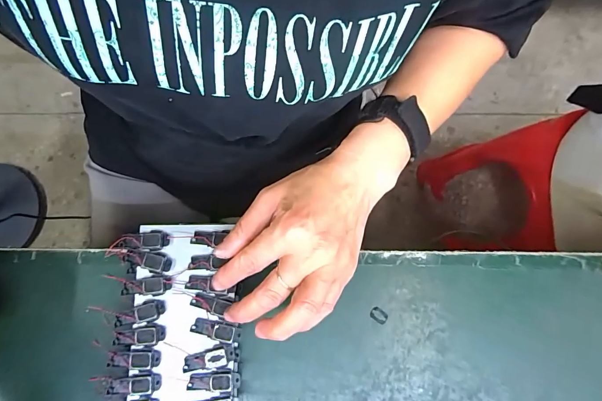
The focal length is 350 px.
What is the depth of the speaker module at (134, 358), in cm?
26.7
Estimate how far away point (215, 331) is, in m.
0.27
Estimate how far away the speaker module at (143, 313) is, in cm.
27.4
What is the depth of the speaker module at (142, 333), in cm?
27.1
